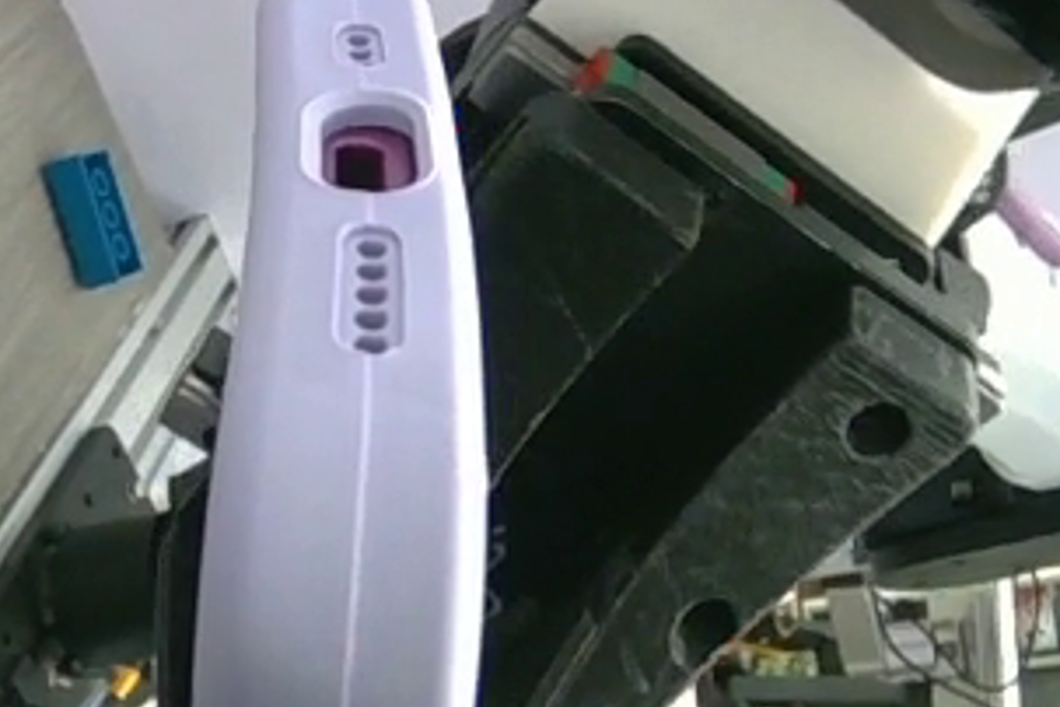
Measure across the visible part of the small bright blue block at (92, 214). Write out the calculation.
Actual span: about 6.4 cm
Opposite edges: (73, 154), (113, 281)
Span in the image = sqrt((113 - 73)^2 + (281 - 154)^2) = 133 px
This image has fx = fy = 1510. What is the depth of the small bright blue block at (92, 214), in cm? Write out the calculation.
Depth = focal length * actual span / span in the image = 1510 * 6.4 / 133 = 72.7 cm
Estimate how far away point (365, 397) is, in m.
0.076
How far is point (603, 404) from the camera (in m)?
0.194
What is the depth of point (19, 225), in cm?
70.9
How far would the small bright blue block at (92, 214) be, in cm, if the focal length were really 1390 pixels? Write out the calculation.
Depth = focal length * actual span / span in the image = 1390 * 6.4 / 133 = 66.9 cm
